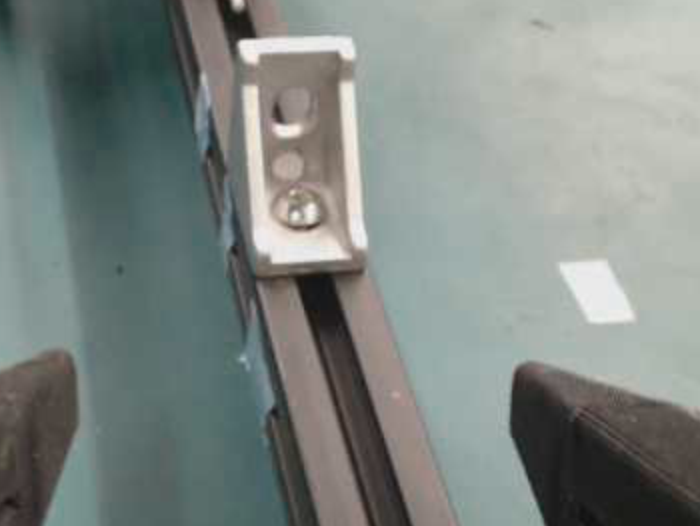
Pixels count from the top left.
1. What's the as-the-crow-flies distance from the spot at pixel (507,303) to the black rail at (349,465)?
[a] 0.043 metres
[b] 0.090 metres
[b]
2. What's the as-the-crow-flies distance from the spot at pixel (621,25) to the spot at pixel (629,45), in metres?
0.009 metres
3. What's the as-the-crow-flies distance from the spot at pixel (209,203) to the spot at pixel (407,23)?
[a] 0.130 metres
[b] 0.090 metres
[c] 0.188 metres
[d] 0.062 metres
[b]
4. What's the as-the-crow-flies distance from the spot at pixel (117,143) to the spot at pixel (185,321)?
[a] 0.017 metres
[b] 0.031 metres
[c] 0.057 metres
[c]
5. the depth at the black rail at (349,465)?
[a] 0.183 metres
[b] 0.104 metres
[a]
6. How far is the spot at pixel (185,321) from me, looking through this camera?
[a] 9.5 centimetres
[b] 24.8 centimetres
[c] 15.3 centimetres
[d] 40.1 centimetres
[b]
